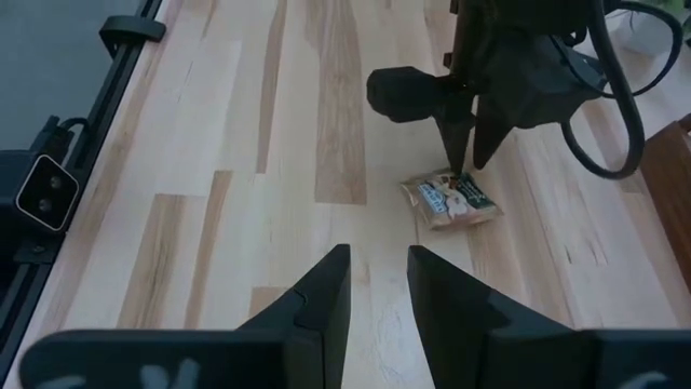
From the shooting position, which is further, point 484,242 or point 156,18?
point 156,18

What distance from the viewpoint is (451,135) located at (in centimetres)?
30.3

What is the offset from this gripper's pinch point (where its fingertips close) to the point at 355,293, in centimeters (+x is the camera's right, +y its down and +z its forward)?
(-0.3, 5.5, 15.9)

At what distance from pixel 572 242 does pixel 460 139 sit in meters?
0.141

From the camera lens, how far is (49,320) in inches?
9.08

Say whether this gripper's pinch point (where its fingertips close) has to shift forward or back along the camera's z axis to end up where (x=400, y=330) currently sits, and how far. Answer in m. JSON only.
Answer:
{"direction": "forward", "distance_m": 0.150}

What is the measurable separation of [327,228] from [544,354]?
0.821 feet

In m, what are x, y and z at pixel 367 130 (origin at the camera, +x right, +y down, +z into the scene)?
(0.021, -0.066, 0.349)

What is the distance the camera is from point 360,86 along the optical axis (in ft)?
1.237

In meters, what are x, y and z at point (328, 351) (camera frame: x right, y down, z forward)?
(-0.003, 0.028, 0.062)

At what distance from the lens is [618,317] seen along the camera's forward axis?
28.8 cm

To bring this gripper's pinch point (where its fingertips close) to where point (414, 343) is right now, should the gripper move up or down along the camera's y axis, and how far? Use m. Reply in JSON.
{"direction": "down", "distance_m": 0.089}

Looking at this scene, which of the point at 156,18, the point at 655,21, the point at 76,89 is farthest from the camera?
the point at 655,21

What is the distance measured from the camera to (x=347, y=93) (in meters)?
0.370

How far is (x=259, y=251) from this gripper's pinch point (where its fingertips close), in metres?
0.184

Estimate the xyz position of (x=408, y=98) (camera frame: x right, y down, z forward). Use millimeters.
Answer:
(48, -76, 273)

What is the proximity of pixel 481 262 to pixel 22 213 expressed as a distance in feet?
1.088

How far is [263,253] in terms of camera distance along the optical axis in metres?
0.273

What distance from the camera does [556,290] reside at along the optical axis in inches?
11.51

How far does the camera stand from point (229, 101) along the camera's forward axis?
0.343m

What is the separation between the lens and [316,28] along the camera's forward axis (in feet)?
1.366

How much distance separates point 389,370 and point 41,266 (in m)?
0.257

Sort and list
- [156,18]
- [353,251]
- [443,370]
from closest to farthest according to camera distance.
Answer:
[443,370] < [353,251] < [156,18]

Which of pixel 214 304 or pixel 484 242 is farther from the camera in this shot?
pixel 484 242

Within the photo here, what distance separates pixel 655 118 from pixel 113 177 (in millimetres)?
587

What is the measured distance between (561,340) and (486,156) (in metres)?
0.299

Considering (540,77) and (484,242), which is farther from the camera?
(484,242)
